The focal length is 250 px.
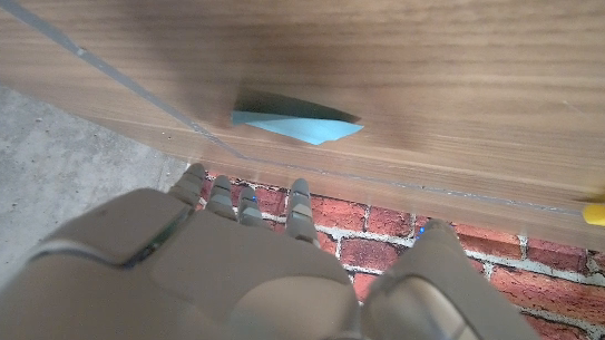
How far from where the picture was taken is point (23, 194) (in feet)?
0.927

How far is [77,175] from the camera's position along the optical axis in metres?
0.336

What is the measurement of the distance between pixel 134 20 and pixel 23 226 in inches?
13.82

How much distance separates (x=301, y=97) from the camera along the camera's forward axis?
0.455 feet

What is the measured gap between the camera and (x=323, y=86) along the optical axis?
0.124m

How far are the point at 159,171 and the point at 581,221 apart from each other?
1.993 feet

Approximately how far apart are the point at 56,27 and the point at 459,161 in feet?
0.833

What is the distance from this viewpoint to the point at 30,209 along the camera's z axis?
0.955 ft

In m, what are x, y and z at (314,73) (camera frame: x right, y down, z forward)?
(0.005, -0.041, 0.114)

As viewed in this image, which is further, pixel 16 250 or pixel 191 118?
pixel 16 250

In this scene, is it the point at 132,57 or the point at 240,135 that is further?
the point at 240,135

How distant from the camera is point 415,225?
0.544 meters

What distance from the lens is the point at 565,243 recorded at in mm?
448

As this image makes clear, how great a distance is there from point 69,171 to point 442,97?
443 mm

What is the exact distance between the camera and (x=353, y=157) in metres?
0.229

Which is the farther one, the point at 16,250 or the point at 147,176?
the point at 147,176

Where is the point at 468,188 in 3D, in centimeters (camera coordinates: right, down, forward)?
(15.9, 1.7, 24.9)
